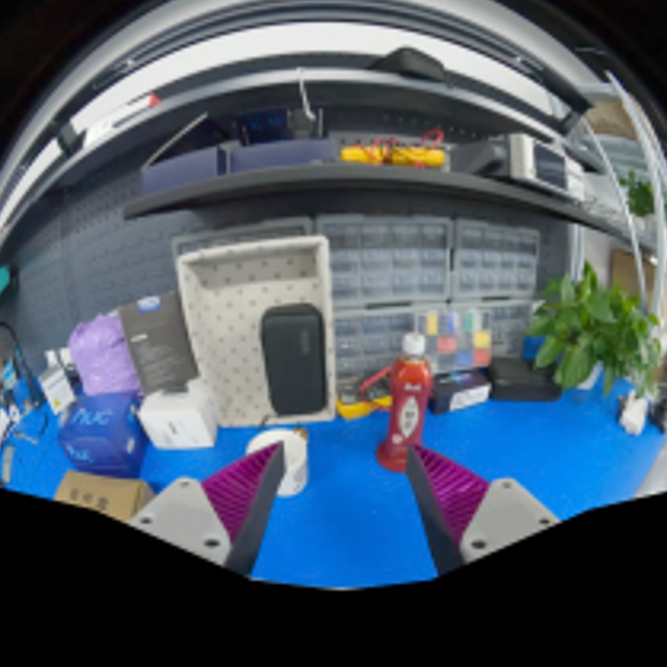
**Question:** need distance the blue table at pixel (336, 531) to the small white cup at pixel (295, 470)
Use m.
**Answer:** About 0.110 m apart.

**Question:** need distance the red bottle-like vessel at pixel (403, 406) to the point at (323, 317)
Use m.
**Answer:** About 0.199 m apart.

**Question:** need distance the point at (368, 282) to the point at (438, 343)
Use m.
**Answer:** About 0.196 m apart.

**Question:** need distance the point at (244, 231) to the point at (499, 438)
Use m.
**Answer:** About 0.630 m apart.

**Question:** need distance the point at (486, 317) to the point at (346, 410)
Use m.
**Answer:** About 0.374 m apart.

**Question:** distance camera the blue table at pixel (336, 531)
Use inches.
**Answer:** Approximately 12.6 in.

